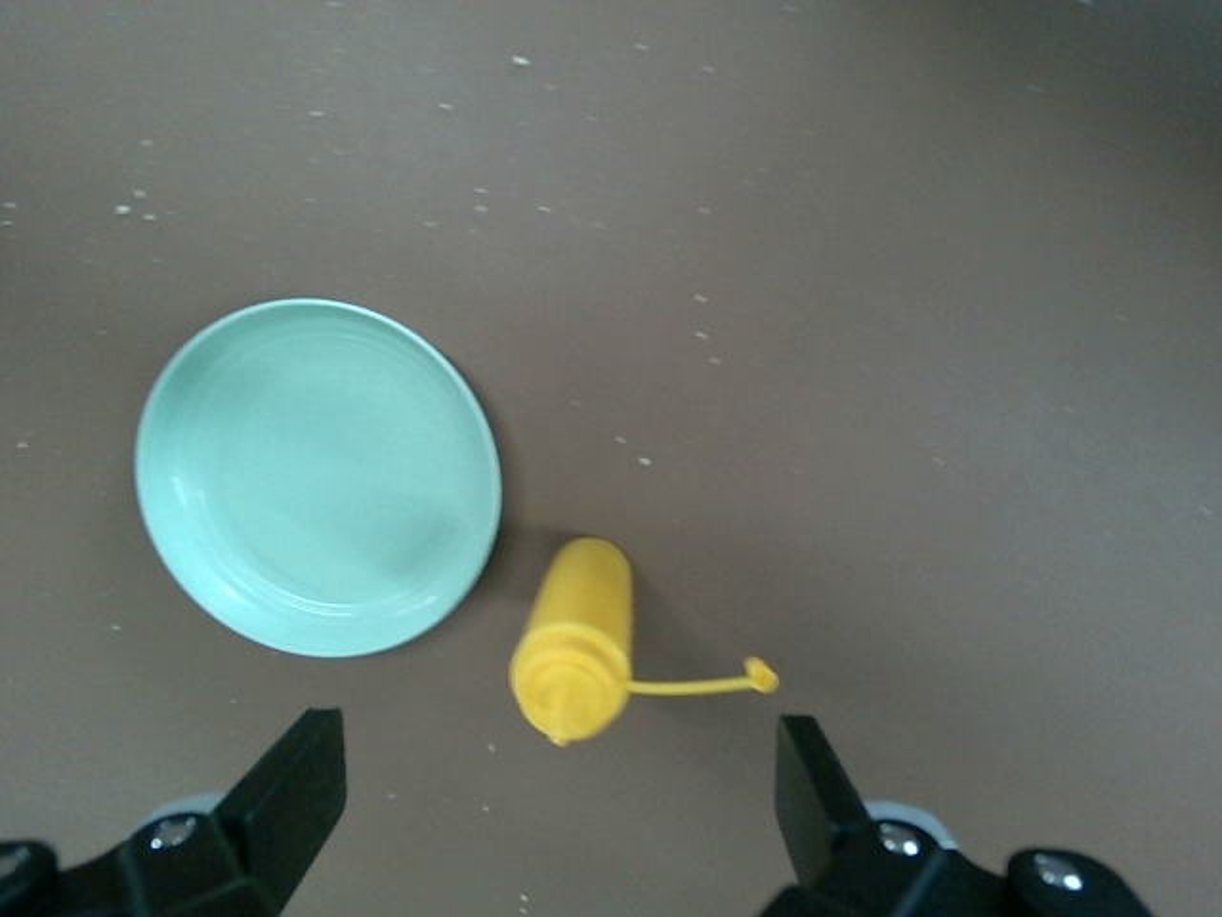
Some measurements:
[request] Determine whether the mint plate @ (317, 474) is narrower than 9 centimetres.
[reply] No.
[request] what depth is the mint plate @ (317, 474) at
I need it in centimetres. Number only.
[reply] 41.9
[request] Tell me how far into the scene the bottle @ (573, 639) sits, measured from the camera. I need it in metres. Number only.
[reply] 0.293
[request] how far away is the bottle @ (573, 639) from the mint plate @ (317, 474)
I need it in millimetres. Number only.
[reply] 208
